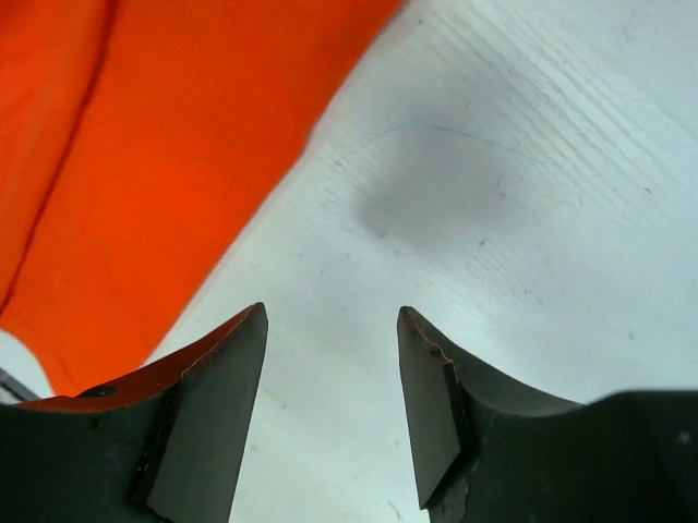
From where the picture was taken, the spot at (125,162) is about 23 cm away.
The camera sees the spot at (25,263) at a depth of 27 cm.
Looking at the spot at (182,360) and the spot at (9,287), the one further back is the spot at (9,287).
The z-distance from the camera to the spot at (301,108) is 19 cm.
